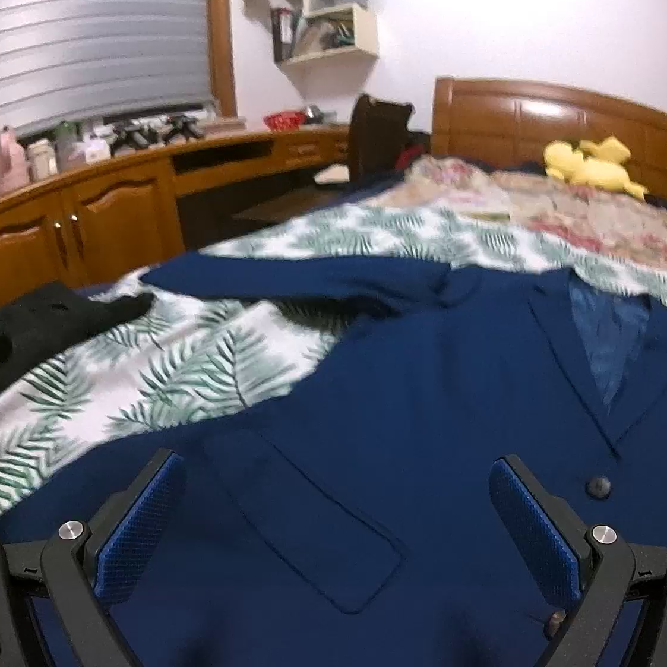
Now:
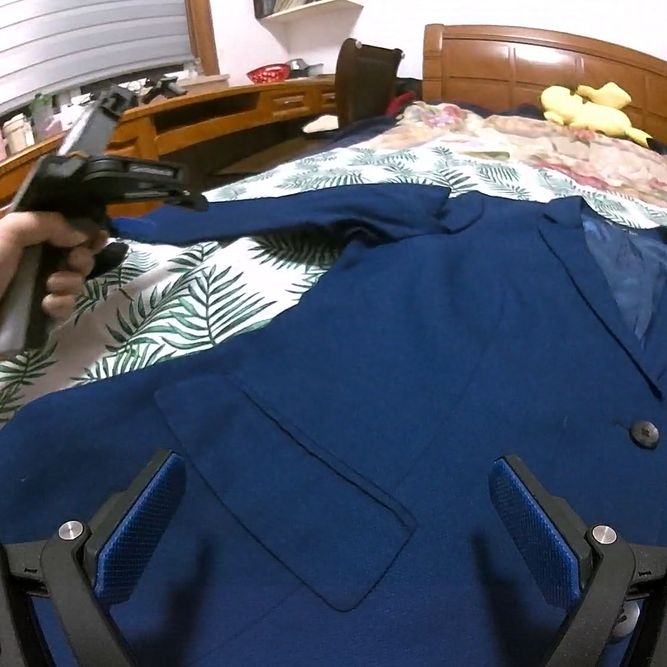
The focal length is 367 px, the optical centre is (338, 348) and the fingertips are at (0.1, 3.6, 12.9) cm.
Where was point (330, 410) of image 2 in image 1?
[343, 462]
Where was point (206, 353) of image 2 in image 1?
[241, 413]
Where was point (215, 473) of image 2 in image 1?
[252, 508]
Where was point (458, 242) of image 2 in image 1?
[455, 315]
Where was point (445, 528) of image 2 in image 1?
[432, 556]
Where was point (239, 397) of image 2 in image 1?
[271, 450]
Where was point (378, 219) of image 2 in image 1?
[385, 294]
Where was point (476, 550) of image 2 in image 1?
[458, 578]
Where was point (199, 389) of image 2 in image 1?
[237, 442]
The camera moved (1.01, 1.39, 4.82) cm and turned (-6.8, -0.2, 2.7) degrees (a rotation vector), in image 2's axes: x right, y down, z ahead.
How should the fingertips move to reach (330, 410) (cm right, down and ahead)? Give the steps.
In image 1: (343, 462)
Lens distortion: too large to triangulate
Depth ≈ 17.7 cm
Right of the camera = (x − centre x) × depth / focal length = (330 − 338) × 17.7 / 367 = -0.4 cm
Down from the camera = (y − centre y) × depth / focal length = (410 − 348) × 17.7 / 367 = 3.0 cm
Offset = (right, down, depth) − fingertips = (-0.4, 3.0, 17.7) − (0.1, 3.6, 12.9) = (-0.5, -0.6, 4.8) cm
Would the fingertips close on that exact spot? no
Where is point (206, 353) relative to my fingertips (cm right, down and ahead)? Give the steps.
In image 1: (241, 413)
Lens distortion: small
With the camera's turn undone = (241, 413) rotated by (6.8, 0.2, -2.7) degrees = (246, 373)
Shift in x = 246 − 206 = 40 px
Pixels from centre = 246 − 338 = -92 px
Depth = (focal length × move right − pixels from centre × move ahead) / shift = (367 × 1.01 − (-92) × 4.82) / 40 = (370.67 − (-443.44)) / 40 = 814.11 / 40 = 20.4 cm
Right of the camera ≈ -7.6 cm
Down from the camera ≈ 0.3 cm
Offset = (right, down, depth) − fingertips = (-7.6, 0.3, 20.4) − (0.1, 3.6, 12.9) = (-7.7, -3.3, 7.5) cm
Would the fingertips close on that exact spot? no
